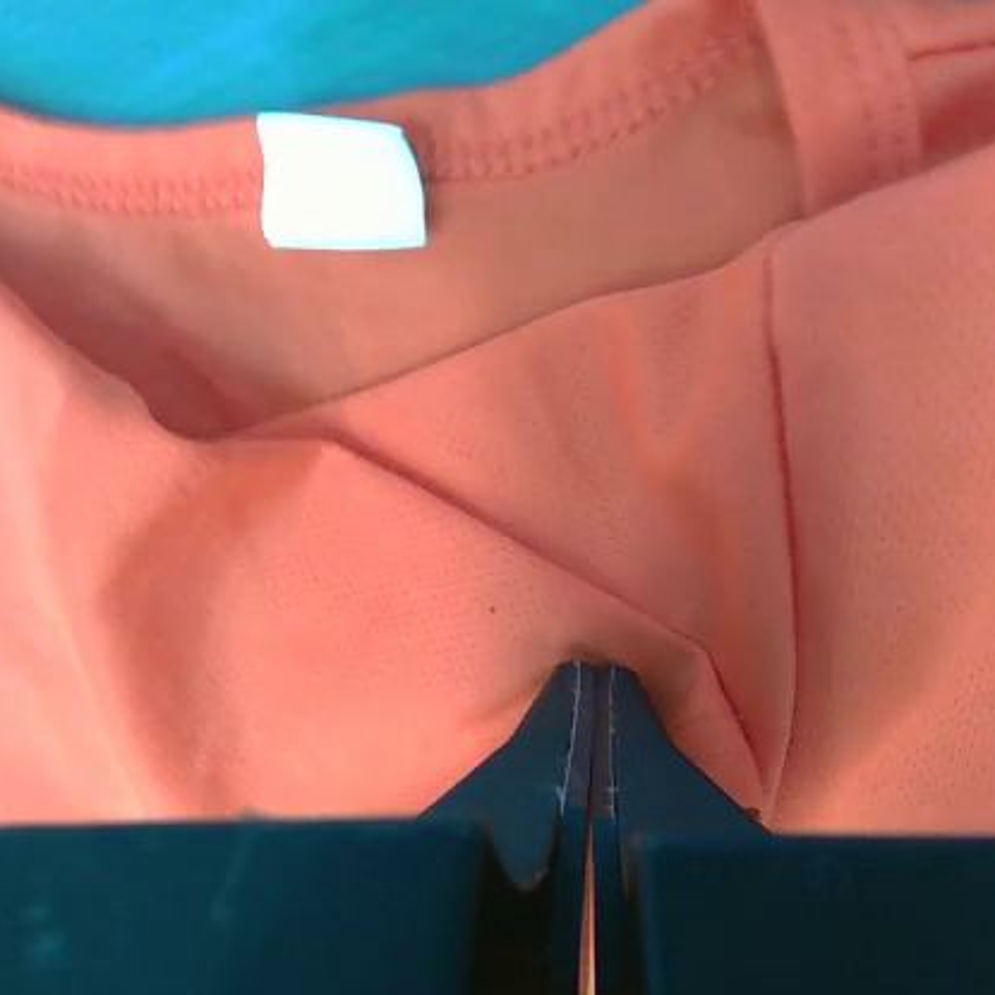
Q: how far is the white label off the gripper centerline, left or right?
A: left 0.036m
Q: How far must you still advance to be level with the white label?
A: approximately 0.047m
